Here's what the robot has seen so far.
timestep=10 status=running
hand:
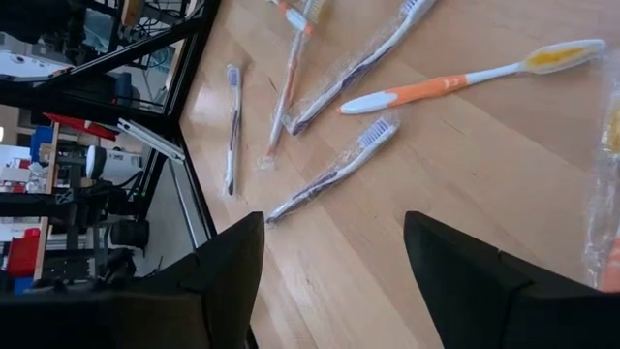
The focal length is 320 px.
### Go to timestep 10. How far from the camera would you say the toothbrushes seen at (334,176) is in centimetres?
27.9

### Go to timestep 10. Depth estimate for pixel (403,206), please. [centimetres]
22.8

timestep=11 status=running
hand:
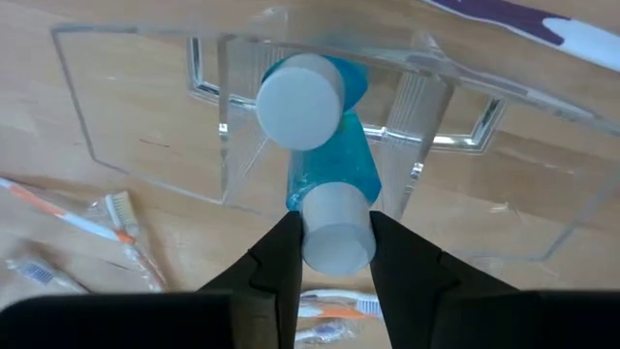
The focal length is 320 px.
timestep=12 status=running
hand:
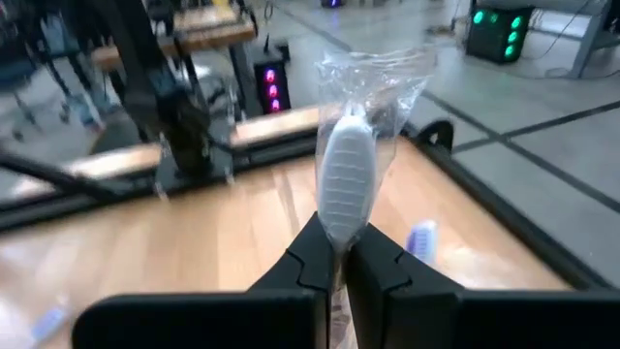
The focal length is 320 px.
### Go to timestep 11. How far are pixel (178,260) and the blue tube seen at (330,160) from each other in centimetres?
23.8

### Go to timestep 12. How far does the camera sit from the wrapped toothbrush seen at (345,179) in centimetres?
8.0

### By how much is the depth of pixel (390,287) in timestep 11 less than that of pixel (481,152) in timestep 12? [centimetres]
180.5

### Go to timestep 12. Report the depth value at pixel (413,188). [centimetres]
44.2

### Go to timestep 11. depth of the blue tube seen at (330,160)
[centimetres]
11.0

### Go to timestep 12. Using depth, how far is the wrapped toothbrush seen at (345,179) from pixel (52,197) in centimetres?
60.1

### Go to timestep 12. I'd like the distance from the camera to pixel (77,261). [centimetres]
40.8

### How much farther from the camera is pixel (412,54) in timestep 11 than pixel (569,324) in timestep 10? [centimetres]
10.7

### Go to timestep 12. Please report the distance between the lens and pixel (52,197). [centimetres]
50.4

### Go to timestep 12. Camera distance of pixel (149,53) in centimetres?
39.5

